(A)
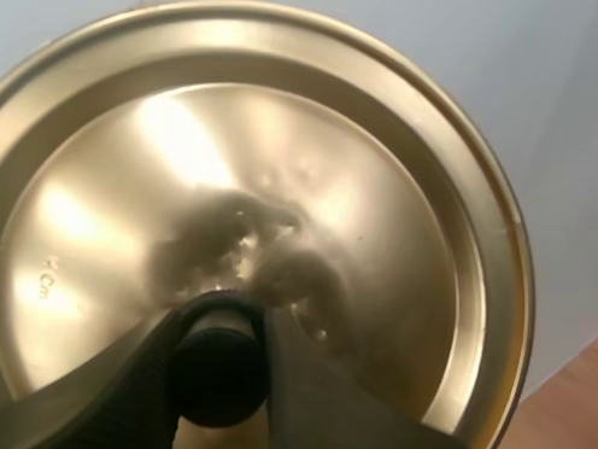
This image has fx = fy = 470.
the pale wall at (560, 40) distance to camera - 39 cm.
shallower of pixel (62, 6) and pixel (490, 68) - Pixel (62, 6).
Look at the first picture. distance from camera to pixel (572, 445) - 54 cm.
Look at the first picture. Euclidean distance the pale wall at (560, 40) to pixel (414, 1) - 15 cm.
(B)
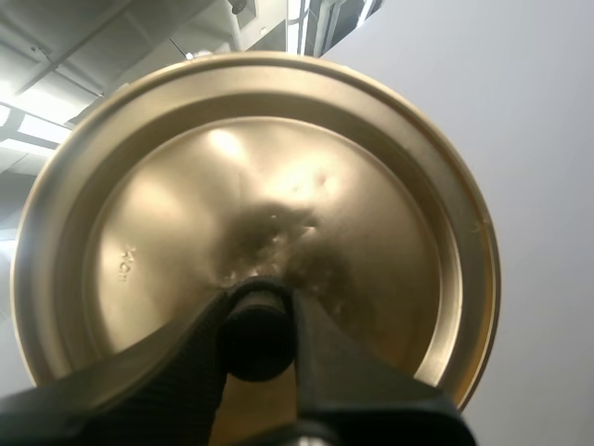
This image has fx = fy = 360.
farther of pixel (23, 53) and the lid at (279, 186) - Pixel (23, 53).
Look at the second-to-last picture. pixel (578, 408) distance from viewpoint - 57 cm.
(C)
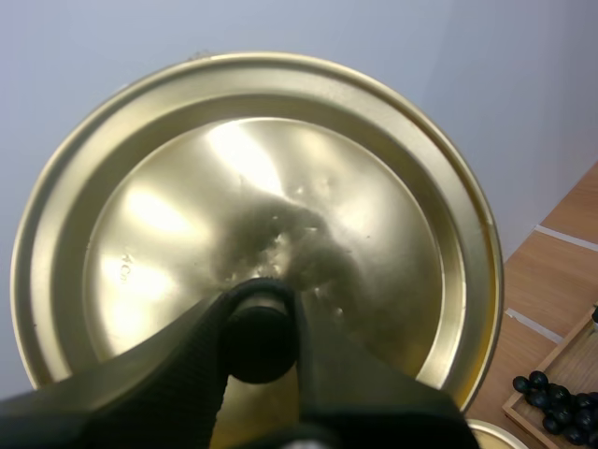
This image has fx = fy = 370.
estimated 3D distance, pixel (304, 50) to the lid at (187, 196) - 23 cm.
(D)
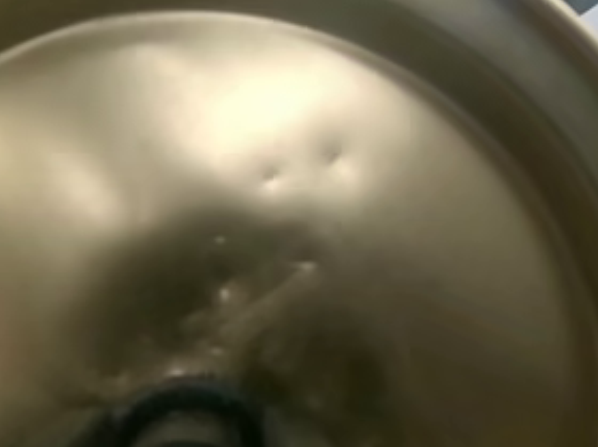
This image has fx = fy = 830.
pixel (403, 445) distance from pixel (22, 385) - 7 cm.
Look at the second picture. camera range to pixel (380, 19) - 38 cm.
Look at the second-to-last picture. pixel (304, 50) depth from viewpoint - 32 cm.
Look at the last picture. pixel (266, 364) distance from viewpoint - 15 cm.
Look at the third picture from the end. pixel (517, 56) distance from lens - 40 cm.
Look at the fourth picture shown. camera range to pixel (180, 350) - 15 cm.
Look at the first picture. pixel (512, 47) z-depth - 37 cm.
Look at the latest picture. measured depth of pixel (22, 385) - 15 cm.
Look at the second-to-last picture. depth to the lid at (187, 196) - 15 cm.
